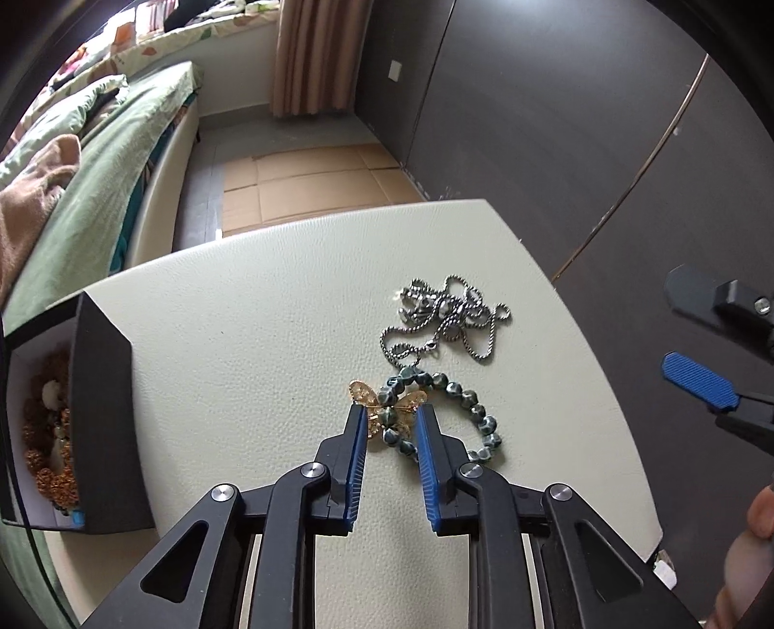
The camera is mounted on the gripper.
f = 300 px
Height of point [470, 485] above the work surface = 7.5 centimeters.
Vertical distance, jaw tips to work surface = 2.1 centimeters.
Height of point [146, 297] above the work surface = 0.0 centimeters.
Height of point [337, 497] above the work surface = 7.1 centimeters.
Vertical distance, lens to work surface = 15.1 centimeters.
